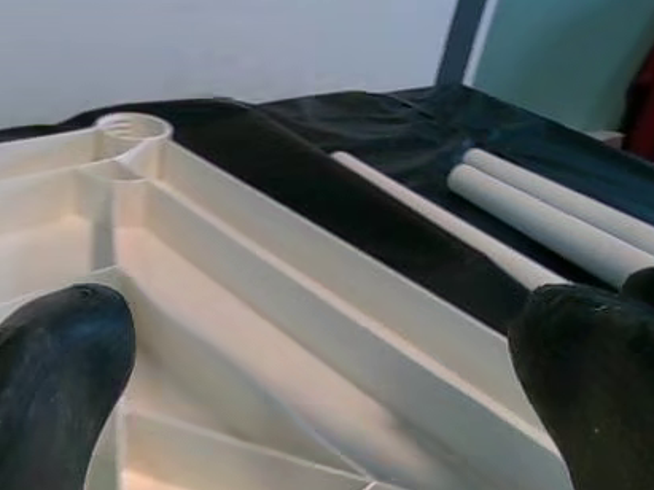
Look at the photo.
1. Pixel (425, 408) — depth?
~278 mm.
2. Pixel (35, 7) — depth?
~507 mm.
3. Pixel (199, 59) — depth?
~634 mm.
4. Pixel (255, 236) — depth?
~388 mm.
5. Pixel (309, 317) — depth?
~315 mm.
6. Pixel (557, 217) — depth?
~498 mm.
7. From the camera, how far is pixel (78, 264)?
~328 mm.
